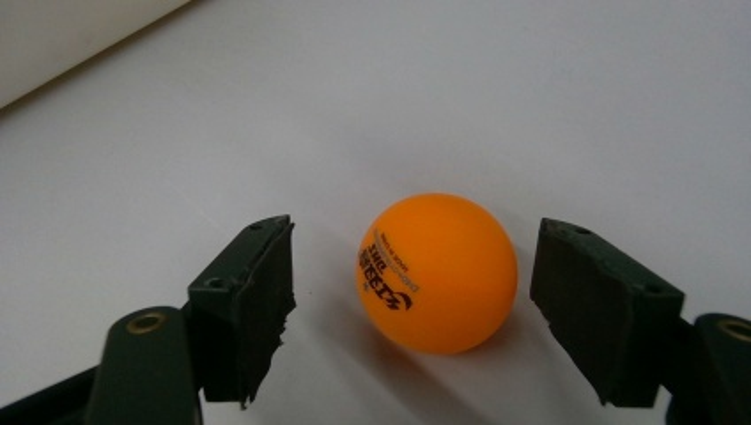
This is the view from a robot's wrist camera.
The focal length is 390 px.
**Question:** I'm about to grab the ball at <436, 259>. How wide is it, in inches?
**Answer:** Close to 1.5 inches.

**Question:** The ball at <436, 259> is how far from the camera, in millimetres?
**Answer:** It's about 83 millimetres away.

